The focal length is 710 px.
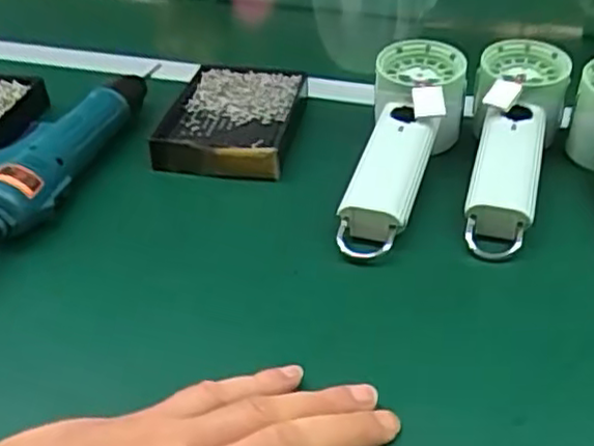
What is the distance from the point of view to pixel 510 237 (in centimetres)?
41.9

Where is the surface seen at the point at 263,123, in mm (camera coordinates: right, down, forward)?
(-24, -74, 536)

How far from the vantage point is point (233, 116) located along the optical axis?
0.547m

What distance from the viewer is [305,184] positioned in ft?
1.598

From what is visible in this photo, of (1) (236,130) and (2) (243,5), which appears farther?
(2) (243,5)

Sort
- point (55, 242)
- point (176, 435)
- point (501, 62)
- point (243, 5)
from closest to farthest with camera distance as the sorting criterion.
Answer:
point (176, 435) → point (55, 242) → point (501, 62) → point (243, 5)

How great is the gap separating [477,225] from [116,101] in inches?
10.92

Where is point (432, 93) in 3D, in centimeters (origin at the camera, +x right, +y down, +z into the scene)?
(9.1, -8.6, 47.3)

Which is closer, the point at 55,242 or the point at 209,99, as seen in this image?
the point at 55,242

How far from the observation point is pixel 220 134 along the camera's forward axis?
1.735ft

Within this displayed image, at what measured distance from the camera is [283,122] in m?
0.545

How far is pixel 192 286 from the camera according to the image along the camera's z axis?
0.456 meters

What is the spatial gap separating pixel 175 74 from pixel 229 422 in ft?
1.461

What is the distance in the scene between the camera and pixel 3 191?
16.61 inches

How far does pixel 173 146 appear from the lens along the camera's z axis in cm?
49.0

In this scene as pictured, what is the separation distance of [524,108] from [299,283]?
19.7cm

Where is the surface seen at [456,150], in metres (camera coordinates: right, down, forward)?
(0.115, -0.052, 0.504)

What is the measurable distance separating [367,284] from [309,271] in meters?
0.037

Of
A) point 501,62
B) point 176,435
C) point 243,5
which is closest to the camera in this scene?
point 176,435

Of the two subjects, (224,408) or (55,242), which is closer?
(224,408)

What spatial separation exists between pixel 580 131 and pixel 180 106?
29.7cm

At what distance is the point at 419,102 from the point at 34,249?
0.263 metres

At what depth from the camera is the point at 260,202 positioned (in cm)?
48.0
